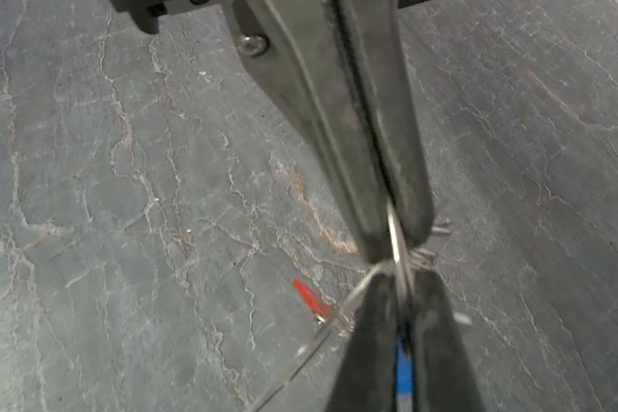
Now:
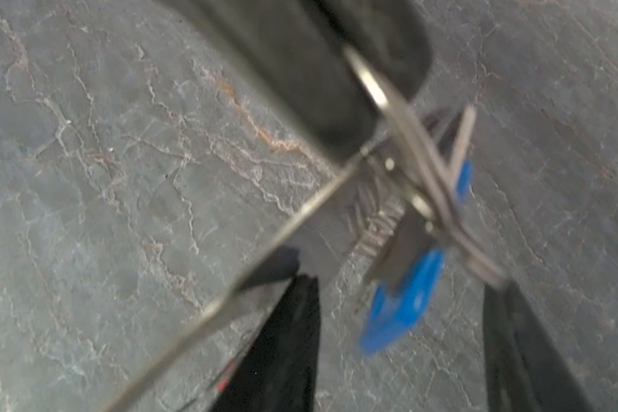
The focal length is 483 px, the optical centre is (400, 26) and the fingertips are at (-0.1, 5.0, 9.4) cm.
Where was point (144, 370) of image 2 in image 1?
out of view
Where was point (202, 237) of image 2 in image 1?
[260, 332]
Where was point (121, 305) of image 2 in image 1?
[177, 392]
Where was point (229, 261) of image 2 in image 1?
[282, 362]
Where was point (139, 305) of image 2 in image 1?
[193, 396]
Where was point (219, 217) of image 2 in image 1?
[277, 313]
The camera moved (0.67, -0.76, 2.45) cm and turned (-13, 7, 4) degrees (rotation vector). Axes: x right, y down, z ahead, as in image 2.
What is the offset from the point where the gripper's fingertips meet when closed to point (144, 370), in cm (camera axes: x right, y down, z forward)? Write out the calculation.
Match in image 1: out of view, so can't triangulate
Estimated depth ≈ 25.9 cm
Right of the camera ≈ -13.8 cm
Down from the camera ≈ 17.3 cm
From the fingertips = (right, down, depth) − fingertips = (-13.8, 17.3, 25.9) − (-0.1, 5.0, 9.4) = (-13.7, 12.3, 16.5) cm
Is that point where the fingertips would close? no
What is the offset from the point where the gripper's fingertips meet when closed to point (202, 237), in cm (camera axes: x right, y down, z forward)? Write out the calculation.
Match in image 1: (260, 332)
Lens distortion: small, but non-square pixels can throw off triangulation
Estimated depth ≈ 30.5 cm
Right of the camera ≈ -12.5 cm
Down from the camera ≈ 12.5 cm
From the fingertips = (right, down, depth) − fingertips = (-12.5, 12.5, 30.5) − (-0.1, 5.0, 9.4) = (-12.4, 7.5, 21.1) cm
Is that point where the fingertips would close? no
